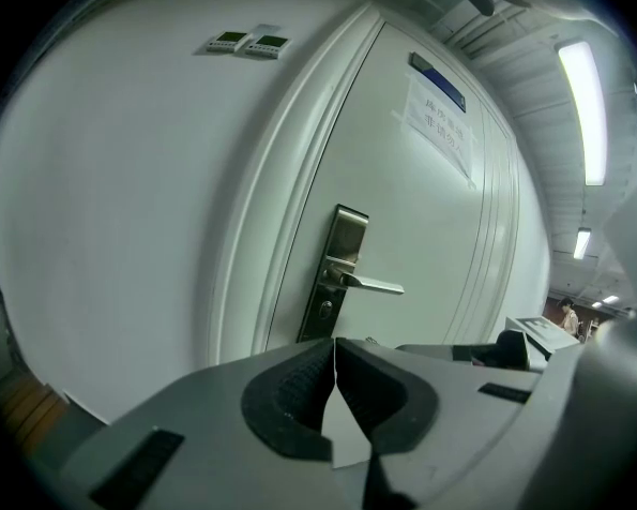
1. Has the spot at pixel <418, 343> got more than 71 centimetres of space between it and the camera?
no
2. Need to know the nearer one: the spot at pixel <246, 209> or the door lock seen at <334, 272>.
spot at pixel <246, 209>
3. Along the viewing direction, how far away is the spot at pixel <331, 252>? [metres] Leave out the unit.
0.30
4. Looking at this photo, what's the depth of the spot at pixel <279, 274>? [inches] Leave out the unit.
12
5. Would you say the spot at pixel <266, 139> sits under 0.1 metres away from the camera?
no
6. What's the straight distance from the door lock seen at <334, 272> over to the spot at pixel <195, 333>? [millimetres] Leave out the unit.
304
